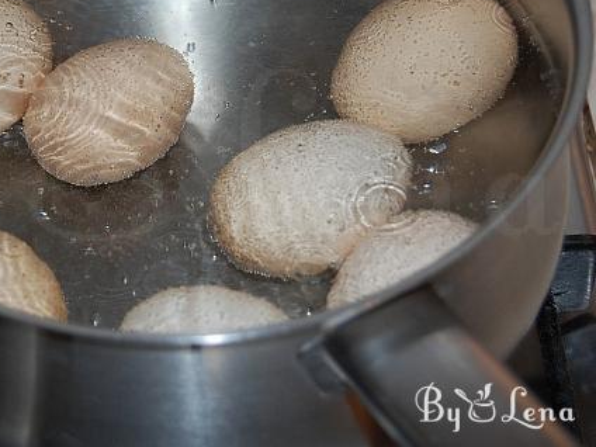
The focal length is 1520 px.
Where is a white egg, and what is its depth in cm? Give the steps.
Position in the image: (307, 196)
Edge pixels: (215, 236), (406, 152)
Size in pixels = √((406 − 215)² + (236 − 152)²) = 209 px
Real size ≈ 5.6 cm
Depth = focal length × real size / size in pixels = 1520 × 5.6 / 209 = 40.7 cm
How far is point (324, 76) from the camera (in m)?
0.45
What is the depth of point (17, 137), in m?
0.45
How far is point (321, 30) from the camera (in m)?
0.47
